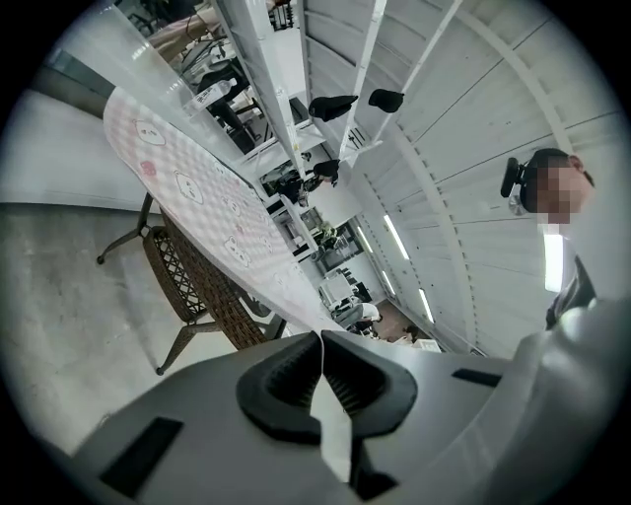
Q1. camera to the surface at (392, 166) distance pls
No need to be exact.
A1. 2.1 metres

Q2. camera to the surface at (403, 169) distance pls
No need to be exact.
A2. 2.0 metres

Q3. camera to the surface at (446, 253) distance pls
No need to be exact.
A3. 2.5 metres

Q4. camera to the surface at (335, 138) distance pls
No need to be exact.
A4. 1.2 metres

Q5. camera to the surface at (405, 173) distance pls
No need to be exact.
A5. 2.0 metres

